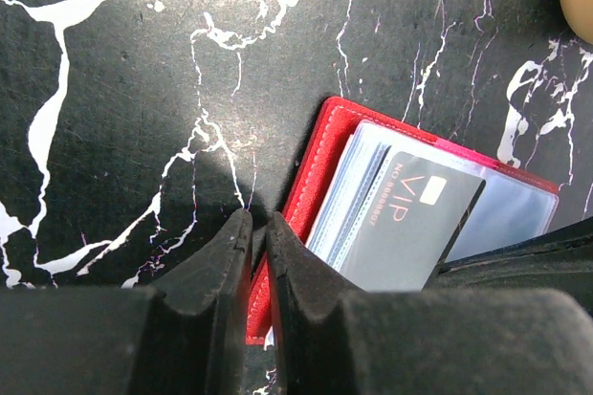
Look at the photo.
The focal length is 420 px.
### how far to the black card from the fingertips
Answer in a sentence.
From the fingertips, the distance to the black card comes to 6.8 centimetres.

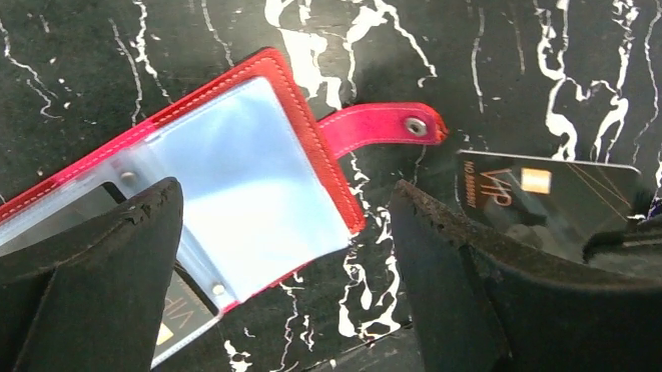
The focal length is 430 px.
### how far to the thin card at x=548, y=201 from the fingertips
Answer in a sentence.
From the fingertips, the distance to the thin card at x=548, y=201 comes to 9.2 centimetres.

